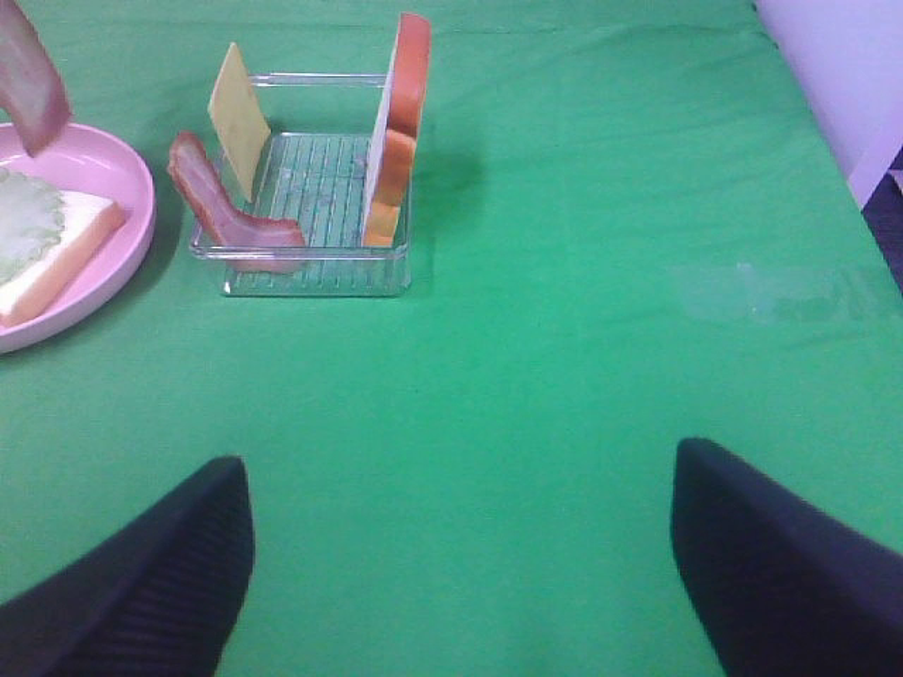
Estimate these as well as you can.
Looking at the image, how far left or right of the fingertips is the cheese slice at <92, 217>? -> 231 millimeters to the left
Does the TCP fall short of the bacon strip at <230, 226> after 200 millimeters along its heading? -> yep
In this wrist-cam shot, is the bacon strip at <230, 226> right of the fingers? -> nope
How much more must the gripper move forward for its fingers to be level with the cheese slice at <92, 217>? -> 368 millimeters
